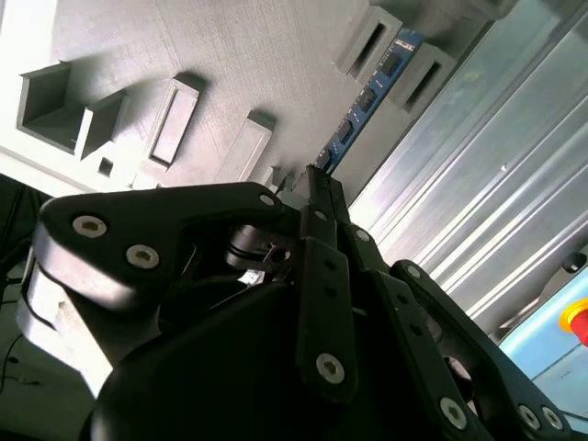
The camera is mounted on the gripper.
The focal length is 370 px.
(1) How far from the camera would you say the spot at column 42, row 250 is?
Solution: The distance between the lens and the spot at column 42, row 250 is 0.070 m.
(2) I'd like to know the distance between the spot at column 336, row 39 and the spot at column 395, row 293.
Solution: Measured in 3D, the distance from the spot at column 336, row 39 to the spot at column 395, row 293 is 0.160 m.
(3) More than 0.09 m between the camera and the spot at column 211, row 56?
Solution: yep
(4) Give me the depth of the spot at column 395, row 293.
Solution: From where the picture was taken, the spot at column 395, row 293 is about 0.098 m away.
